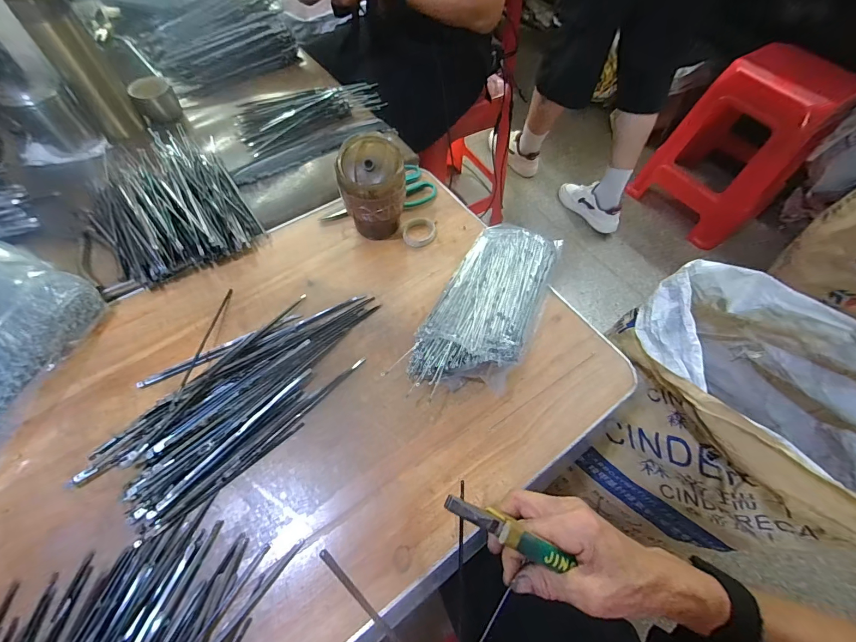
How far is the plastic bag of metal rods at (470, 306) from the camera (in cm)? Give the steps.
Edges: (536, 233), (437, 386)
Actual span ~ 22.3 cm
Span in pixels = sqrt((536 - 437)**2 + (386 - 233)**2) = 182 px
Focal length ~ 360 px
Distance from the camera = focal length * actual span / span in pixels = 360 * 22.3 / 182 = 44.1 cm
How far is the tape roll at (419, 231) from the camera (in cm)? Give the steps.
Edges: (402, 233), (436, 233)
Actual span ~ 5.0 cm
Span in pixels = 436 - 402 = 34 px
Distance from the camera = focal length * actual span / span in pixels = 360 * 5.0 / 34 = 52.9 cm
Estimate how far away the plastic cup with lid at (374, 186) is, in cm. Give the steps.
Edges: (370, 132), (373, 240)
Actual span ~ 14.4 cm
Span in pixels = sqrt((373 - 370)**2 + (240 - 132)**2) = 108 px
Distance from the camera = focal length * actual span / span in pixels = 360 * 14.4 / 108 = 48.0 cm
